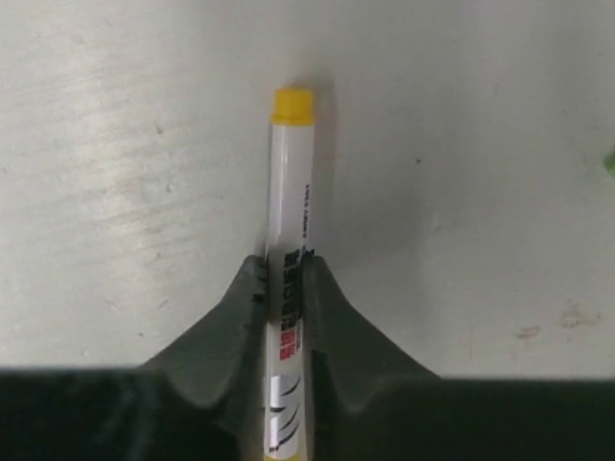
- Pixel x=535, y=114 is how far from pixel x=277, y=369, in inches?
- ~3.5 inches
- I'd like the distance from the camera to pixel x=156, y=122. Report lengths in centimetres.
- ~13.9 centimetres
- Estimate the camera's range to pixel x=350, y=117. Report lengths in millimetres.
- ~139 millimetres
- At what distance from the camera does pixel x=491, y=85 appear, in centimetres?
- ~13.6 centimetres
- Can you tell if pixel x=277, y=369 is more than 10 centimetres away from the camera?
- yes
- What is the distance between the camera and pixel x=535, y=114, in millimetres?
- ~138 millimetres
